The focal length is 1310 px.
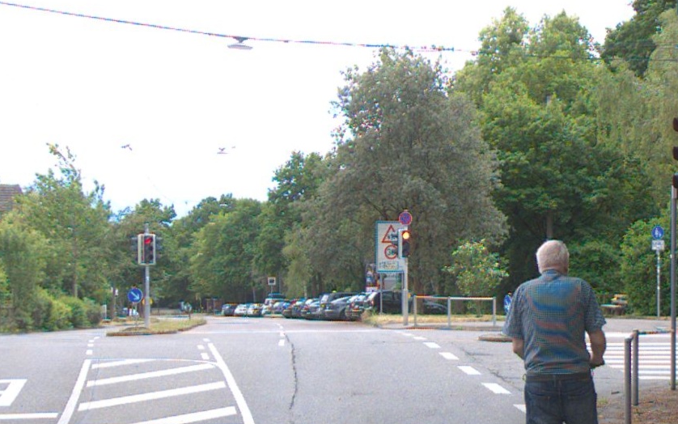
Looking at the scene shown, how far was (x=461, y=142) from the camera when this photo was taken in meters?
52.5

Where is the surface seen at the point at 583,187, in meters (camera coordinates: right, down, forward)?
(11.53, -1.13, 61.13)

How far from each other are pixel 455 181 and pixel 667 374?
96.1ft

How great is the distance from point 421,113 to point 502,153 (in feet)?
34.0

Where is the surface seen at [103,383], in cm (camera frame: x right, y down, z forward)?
(-355, 249, 2023)

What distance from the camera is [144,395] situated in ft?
59.9

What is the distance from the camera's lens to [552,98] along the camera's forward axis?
60922 mm

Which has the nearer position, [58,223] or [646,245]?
[646,245]

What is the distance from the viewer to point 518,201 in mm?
60189

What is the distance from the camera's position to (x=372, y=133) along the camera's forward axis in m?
51.8

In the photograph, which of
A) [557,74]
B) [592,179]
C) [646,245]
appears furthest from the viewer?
[557,74]

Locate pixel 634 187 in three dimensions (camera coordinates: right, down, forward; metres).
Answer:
(14.47, -1.19, 63.17)

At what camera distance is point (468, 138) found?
51799mm

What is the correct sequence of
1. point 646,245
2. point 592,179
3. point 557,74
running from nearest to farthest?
point 646,245 → point 592,179 → point 557,74

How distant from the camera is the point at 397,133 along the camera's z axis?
52.2m

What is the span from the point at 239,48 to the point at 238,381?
31.7 feet

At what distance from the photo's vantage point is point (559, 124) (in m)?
60.6

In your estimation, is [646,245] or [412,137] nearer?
[646,245]

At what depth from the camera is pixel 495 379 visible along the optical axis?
826 inches

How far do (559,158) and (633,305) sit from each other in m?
13.8

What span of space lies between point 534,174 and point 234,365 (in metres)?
39.4

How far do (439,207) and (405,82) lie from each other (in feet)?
17.8
